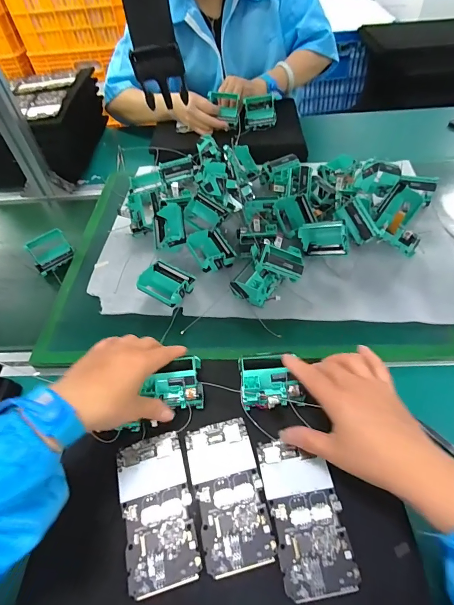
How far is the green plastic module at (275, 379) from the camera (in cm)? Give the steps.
Edges: (240, 393), (304, 393)
Real span ≈ 7.3 cm
Span in the image = 304 - 240 = 64 px
Focal length ≈ 340 px
Distance from the camera = focal length · real span / span in the image = 340 · 7.3 / 64 = 38.8 cm
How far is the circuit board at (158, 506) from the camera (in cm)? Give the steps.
Edges: (142, 439), (166, 591)
Real span ≈ 15.0 cm
Span in the image = √((166 - 142)² + (591 - 439)²) = 154 px
Distance from the camera = focal length · real span / span in the image = 340 · 15.0 / 154 = 33.1 cm
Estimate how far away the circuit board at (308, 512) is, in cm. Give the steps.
Edges: (279, 441), (313, 601)
Real span ≈ 15.6 cm
Span in the image = √((313 - 279)² + (601 - 441)²) = 164 px
Distance from the camera = focal length · real span / span in the image = 340 · 15.6 / 164 = 32.3 cm
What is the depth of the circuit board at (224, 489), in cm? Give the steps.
Edges: (210, 425), (245, 571)
Real span ≈ 15.0 cm
Span in the image = √((245 - 210)² + (571 - 425)²) = 150 px
Distance from the camera = focal length · real span / span in the image = 340 · 15.0 / 150 = 34.0 cm
